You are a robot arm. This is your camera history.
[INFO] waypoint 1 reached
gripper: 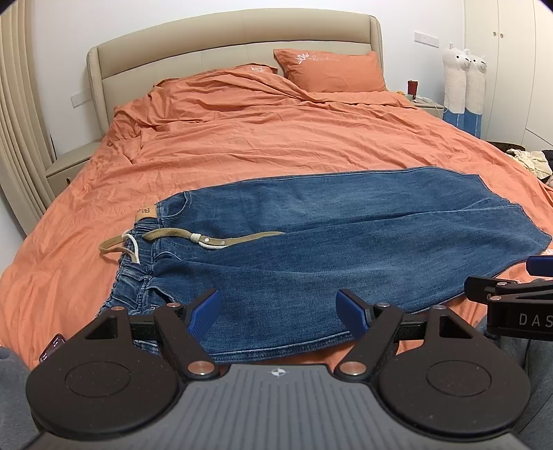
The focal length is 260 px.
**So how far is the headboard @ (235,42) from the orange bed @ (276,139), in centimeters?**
100.2

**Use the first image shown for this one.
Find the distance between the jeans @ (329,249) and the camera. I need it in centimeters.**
40.6

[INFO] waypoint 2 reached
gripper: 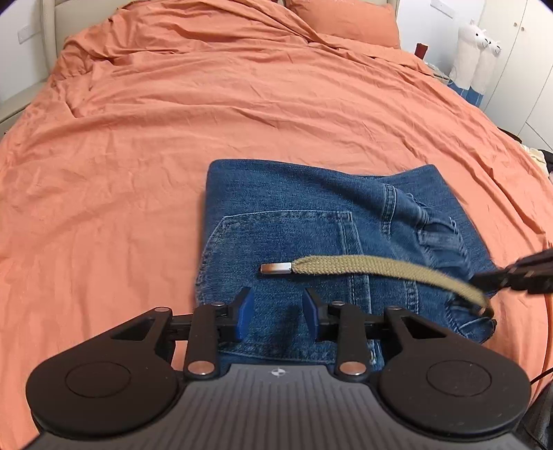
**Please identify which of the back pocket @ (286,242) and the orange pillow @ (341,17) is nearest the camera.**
back pocket

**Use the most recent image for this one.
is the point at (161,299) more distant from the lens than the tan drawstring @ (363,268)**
yes

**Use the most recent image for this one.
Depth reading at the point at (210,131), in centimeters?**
37.4

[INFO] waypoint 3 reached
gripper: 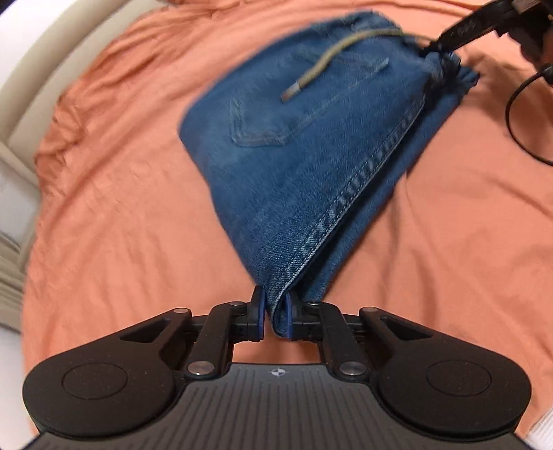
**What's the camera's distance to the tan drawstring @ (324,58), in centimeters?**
22.3

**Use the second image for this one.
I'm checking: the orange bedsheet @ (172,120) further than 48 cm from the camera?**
no

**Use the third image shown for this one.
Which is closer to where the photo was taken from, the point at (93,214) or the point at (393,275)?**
point at (393,275)

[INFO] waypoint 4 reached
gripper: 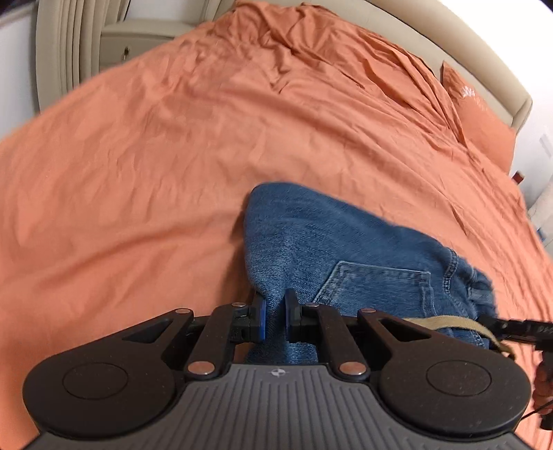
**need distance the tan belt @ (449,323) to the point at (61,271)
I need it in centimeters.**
31.6

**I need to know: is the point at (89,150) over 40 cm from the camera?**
no

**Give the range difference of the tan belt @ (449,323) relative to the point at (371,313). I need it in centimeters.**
8.8

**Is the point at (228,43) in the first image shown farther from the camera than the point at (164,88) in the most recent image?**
yes

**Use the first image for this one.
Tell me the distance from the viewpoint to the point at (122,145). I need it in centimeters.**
96.8

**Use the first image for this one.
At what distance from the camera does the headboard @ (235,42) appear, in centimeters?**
126.5

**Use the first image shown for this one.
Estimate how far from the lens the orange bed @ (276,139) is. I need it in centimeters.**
82.0

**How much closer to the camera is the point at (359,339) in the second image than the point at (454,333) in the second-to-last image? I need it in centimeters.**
3.8

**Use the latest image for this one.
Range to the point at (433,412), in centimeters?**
3.8

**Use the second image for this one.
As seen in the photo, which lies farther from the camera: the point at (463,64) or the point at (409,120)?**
point at (463,64)

